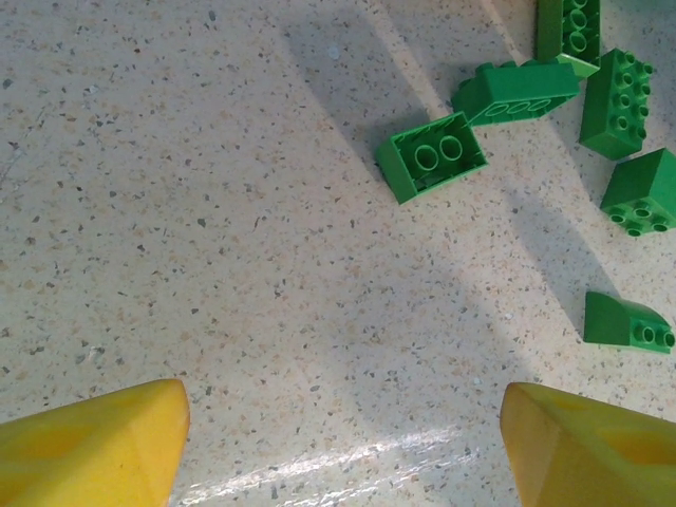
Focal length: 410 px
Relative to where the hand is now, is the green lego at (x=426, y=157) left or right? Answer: right
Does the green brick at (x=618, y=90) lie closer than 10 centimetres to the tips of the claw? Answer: Nope.
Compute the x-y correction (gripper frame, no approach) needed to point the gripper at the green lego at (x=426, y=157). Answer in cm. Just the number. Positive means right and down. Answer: 4.1, -2.0
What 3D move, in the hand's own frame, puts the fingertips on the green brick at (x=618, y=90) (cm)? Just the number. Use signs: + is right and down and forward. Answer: 17.4, -4.7, 21.4
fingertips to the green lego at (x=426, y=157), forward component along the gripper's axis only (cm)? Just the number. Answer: 14.4
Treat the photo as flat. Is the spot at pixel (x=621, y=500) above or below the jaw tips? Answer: Below.
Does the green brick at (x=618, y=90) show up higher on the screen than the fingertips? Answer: Yep.
